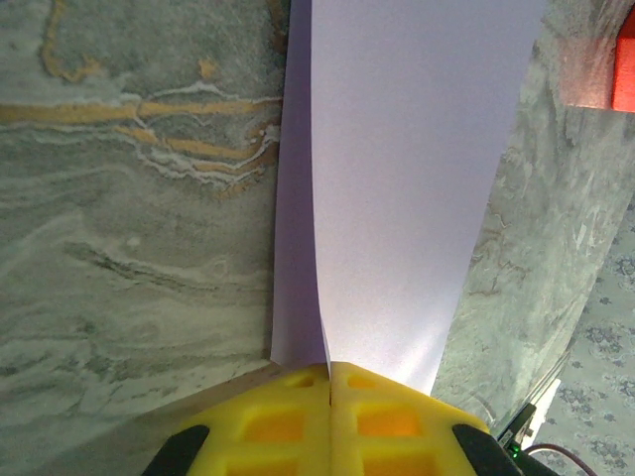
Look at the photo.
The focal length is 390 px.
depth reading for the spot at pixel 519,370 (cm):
34.0
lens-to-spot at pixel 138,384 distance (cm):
6.9
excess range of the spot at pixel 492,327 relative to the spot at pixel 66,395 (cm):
16.7
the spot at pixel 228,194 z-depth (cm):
6.9
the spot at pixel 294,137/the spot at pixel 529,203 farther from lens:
spot at pixel 529,203
